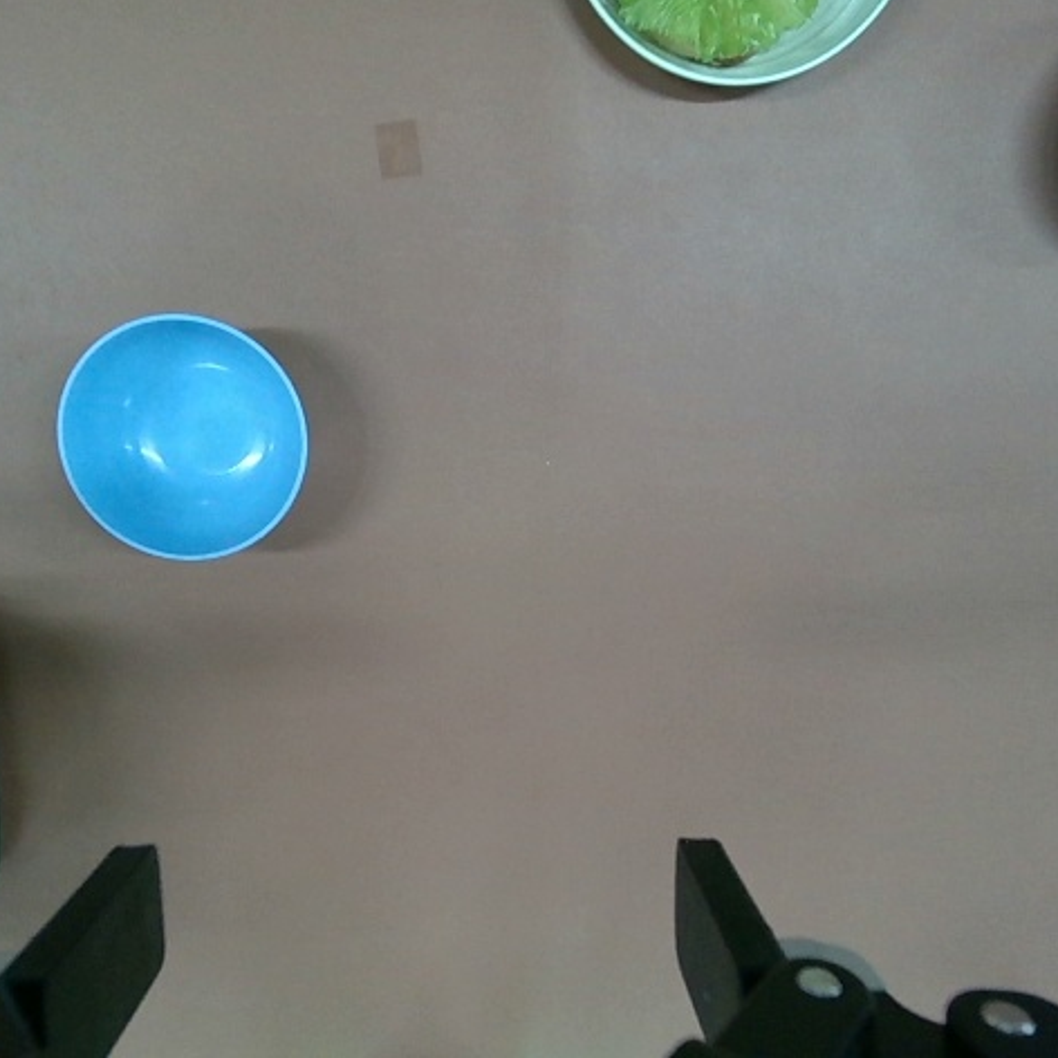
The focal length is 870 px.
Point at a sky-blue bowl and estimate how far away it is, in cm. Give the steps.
Pixel: (180, 413)
Endpoints: (59, 437), (308, 437)
Size in pixels = 308 - 59 = 249 px
True size ≈ 13.4 cm
Distance = focal length * true size / size in pixels = 870 * 13.4 / 249 = 46.8 cm
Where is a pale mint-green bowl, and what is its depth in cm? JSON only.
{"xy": [812, 50], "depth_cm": 47.4}
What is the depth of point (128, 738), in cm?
56.8
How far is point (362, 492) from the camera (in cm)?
53.8
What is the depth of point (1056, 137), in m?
0.507
